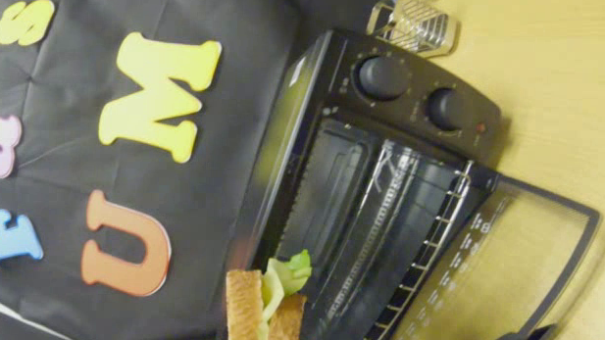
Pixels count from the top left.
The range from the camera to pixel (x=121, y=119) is 77.0 cm.
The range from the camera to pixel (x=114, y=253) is 78.3 cm.
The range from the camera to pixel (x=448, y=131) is 22.4 cm.
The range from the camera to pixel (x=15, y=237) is 77.3 cm.
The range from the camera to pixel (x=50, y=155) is 76.7 cm.
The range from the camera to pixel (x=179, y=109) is 75.5 cm.
